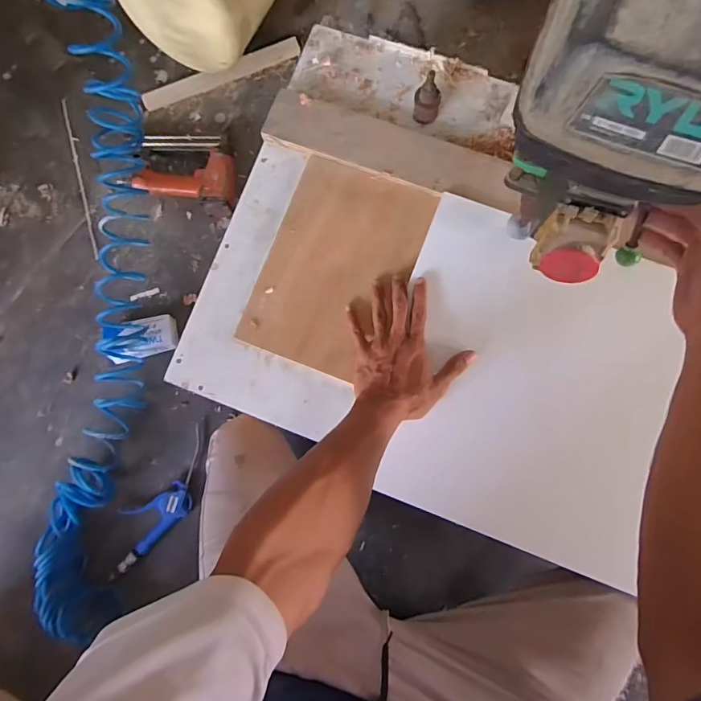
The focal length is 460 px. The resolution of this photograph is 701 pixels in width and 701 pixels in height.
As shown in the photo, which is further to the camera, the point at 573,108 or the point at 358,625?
the point at 358,625

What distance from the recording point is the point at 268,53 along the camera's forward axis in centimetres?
92.5

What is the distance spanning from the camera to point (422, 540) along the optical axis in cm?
78.5

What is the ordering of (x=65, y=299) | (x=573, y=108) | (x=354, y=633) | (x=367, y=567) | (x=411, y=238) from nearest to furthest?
1. (x=573, y=108)
2. (x=354, y=633)
3. (x=411, y=238)
4. (x=367, y=567)
5. (x=65, y=299)

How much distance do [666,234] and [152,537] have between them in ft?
2.784

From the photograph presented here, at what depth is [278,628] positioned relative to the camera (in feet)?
0.923

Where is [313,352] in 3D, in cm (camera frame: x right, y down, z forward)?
(-4.8, 0.3, 60.4)

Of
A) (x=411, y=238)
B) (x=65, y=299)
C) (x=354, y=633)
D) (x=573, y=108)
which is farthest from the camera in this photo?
(x=65, y=299)

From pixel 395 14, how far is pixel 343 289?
0.668m

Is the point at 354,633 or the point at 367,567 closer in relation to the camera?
the point at 354,633

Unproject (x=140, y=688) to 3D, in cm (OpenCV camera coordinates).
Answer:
(-10.2, 16.4, 22.3)

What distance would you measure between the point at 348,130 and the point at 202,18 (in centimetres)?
33.5

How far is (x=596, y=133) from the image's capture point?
275 mm

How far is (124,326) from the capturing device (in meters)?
0.790

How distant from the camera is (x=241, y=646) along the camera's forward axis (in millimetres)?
257

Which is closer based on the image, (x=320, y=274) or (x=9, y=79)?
(x=320, y=274)

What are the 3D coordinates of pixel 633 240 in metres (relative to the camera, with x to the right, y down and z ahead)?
(0.290, -0.113, 0.472)

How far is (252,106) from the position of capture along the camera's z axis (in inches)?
35.32

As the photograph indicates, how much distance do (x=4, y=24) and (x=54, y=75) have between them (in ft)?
0.366

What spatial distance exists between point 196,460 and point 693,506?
2.342 ft

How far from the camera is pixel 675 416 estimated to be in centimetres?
37.3

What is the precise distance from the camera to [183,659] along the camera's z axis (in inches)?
9.39

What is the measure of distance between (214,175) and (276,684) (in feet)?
2.503
